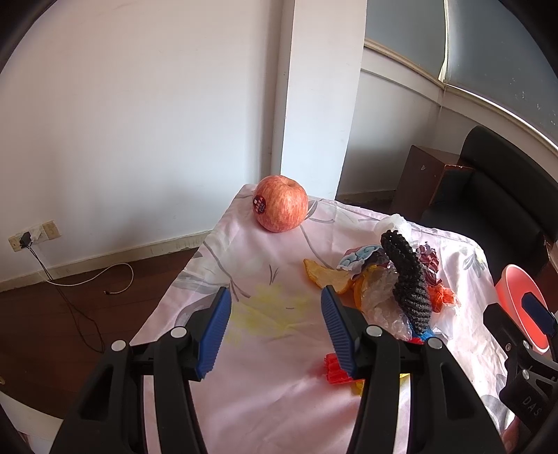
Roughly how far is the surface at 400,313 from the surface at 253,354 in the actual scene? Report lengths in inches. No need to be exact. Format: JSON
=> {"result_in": 5}
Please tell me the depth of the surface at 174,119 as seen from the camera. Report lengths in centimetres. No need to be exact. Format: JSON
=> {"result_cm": 57}
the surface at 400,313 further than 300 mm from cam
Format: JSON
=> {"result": false}
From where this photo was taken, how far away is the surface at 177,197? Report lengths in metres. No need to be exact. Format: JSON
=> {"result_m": 0.76}
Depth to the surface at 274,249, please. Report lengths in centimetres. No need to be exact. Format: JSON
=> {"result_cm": 29}
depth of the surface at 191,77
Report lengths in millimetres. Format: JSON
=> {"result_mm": 499}
